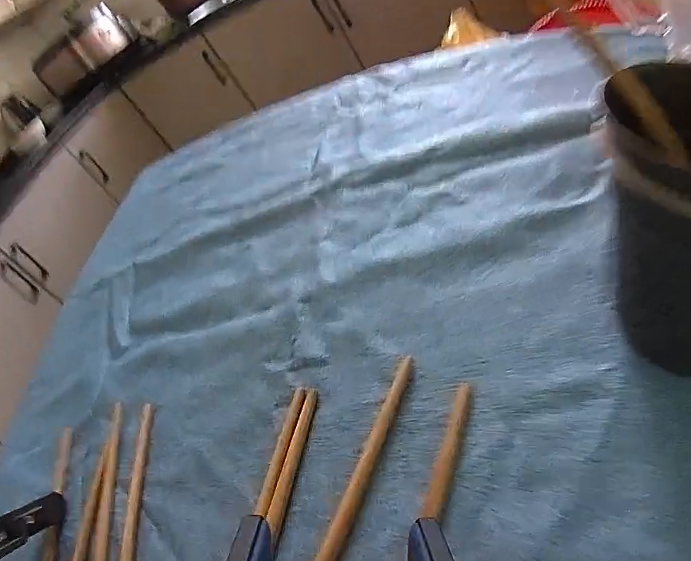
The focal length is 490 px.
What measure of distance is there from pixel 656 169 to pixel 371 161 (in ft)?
0.836

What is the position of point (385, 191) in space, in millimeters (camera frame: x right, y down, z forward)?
(26, -60, 323)

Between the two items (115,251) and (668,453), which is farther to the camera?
(115,251)

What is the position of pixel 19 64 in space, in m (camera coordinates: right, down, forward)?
(-1.348, -1.042, 1.624)

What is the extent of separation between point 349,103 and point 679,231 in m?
0.374

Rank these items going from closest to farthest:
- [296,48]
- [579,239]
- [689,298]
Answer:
[689,298] → [579,239] → [296,48]

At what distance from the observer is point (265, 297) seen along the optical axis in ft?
0.980

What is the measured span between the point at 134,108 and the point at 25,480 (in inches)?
58.64

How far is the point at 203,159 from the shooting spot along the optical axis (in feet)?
1.695

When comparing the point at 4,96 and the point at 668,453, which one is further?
the point at 4,96

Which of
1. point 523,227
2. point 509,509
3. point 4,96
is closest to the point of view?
point 509,509

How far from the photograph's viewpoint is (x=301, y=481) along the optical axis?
20.1 cm

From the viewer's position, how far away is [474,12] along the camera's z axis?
46.78 inches

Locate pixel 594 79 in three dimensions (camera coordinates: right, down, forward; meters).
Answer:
(0.191, -0.171, 0.330)

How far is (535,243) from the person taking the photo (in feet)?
0.783

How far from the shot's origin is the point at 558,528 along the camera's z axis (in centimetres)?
14.4

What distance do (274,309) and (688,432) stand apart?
225 millimetres

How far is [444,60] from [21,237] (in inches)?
41.11

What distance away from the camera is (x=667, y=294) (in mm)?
143

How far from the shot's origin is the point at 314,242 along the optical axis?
31.6cm

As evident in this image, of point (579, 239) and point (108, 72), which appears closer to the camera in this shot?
point (579, 239)

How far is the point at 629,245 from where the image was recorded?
15.2cm

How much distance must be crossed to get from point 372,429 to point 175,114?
1577mm
